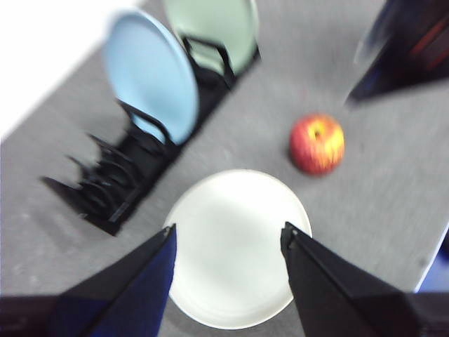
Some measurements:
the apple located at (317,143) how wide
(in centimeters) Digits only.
7.0
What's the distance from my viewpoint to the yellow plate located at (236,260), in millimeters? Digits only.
416
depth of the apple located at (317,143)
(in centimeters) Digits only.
40.1
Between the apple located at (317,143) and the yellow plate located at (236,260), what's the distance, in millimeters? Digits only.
183
